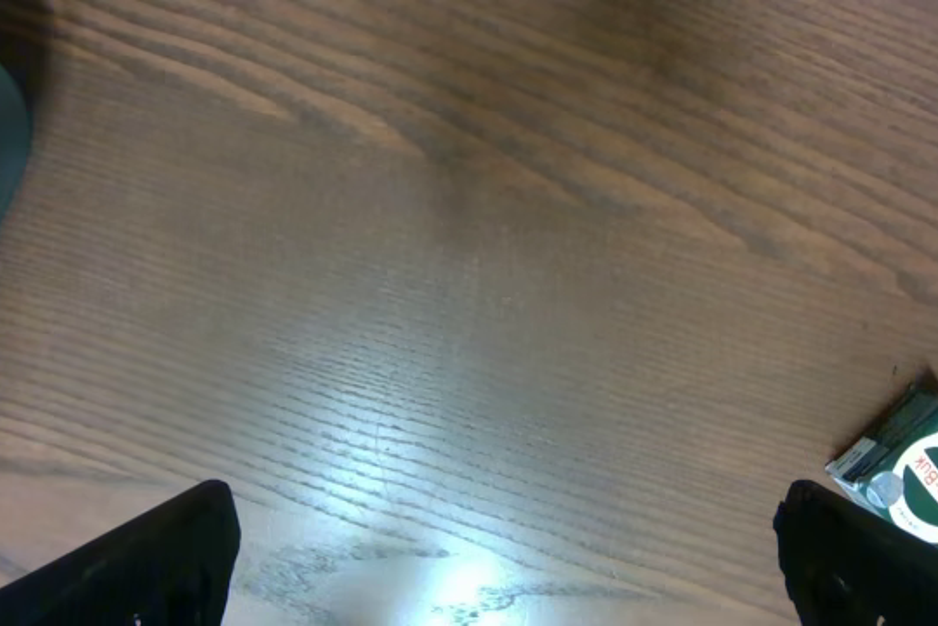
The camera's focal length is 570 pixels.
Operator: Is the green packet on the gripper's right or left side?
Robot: The green packet? right.
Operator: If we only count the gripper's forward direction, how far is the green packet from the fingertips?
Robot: Estimated 136 mm.
